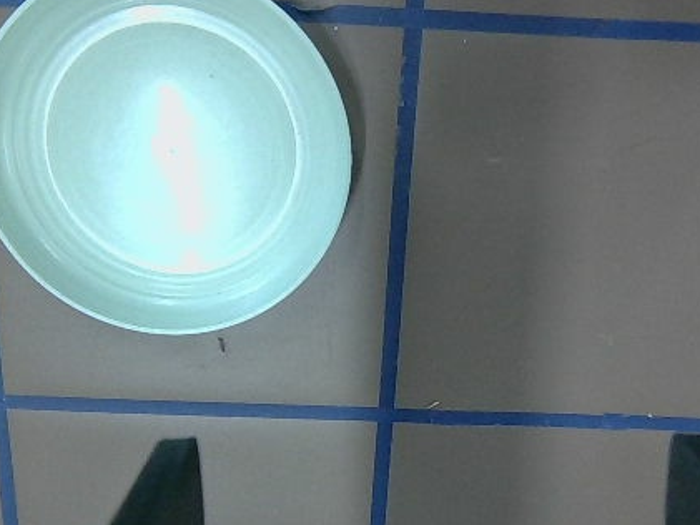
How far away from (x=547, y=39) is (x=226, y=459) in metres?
0.317

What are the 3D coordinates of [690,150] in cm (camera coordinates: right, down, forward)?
(19.1, -6.3, 42.9)

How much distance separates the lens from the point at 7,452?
49.6 cm

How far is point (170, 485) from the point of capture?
0.410ft

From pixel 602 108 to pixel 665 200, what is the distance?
6.6cm

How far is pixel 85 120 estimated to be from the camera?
1.374ft

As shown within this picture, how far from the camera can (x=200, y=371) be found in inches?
18.73

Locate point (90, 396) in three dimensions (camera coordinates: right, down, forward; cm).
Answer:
(-15.9, 8.2, 48.2)

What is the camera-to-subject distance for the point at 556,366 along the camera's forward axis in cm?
47.3

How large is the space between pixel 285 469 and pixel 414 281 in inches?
5.94

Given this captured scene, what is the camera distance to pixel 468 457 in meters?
0.495

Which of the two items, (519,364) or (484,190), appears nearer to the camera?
(484,190)

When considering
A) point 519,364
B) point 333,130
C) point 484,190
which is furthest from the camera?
point 519,364

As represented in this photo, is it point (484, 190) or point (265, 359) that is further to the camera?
point (265, 359)

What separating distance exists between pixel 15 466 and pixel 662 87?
450 mm

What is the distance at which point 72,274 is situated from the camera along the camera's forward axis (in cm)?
43.4

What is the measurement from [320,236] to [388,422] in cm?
13.6

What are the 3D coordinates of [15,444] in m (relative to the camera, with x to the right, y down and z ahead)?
(-0.209, 0.114, 0.493)

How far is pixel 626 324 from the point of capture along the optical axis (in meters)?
0.464

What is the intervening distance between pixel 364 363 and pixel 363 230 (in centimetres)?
8.5

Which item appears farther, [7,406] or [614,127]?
[7,406]

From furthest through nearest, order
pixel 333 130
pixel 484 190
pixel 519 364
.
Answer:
pixel 519 364
pixel 484 190
pixel 333 130

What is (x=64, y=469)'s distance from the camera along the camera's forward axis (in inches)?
19.66
